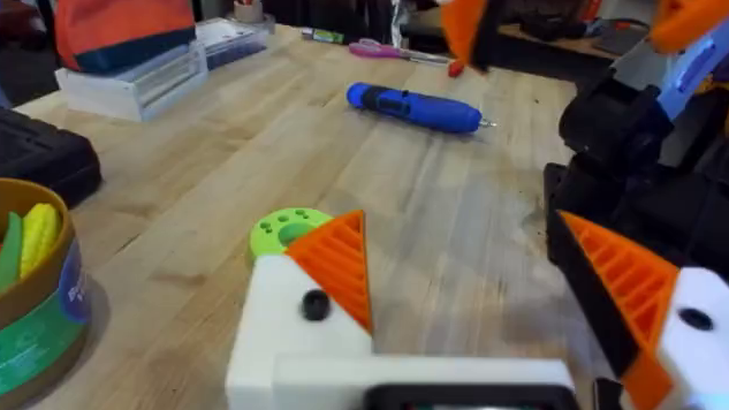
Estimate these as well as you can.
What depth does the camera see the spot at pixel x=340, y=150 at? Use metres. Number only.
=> 0.559
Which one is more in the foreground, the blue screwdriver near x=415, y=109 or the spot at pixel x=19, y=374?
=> spot at pixel x=19, y=374
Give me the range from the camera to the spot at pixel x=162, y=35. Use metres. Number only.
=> 0.616
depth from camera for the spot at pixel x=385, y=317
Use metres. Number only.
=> 0.347
